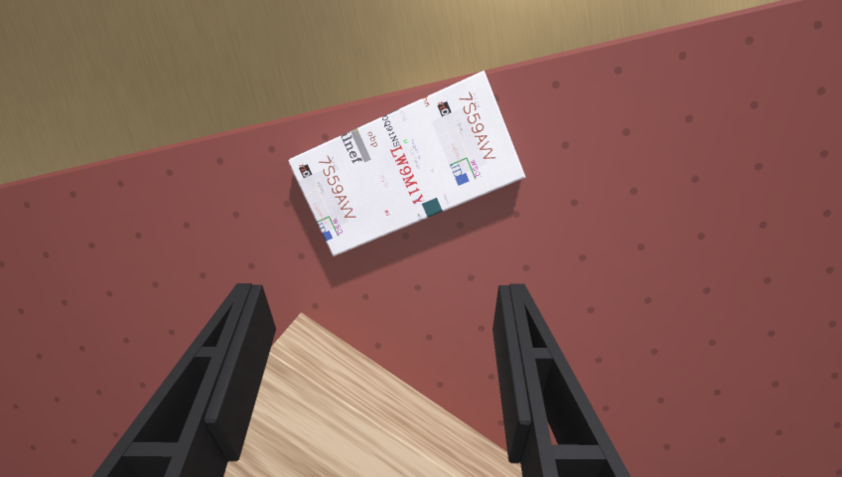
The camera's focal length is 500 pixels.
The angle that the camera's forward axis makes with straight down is 14 deg.
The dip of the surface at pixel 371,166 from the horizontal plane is 0 deg.
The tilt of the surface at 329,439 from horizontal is 0 deg.
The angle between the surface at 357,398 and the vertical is 0 deg.
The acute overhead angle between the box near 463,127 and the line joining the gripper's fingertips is 23 deg.
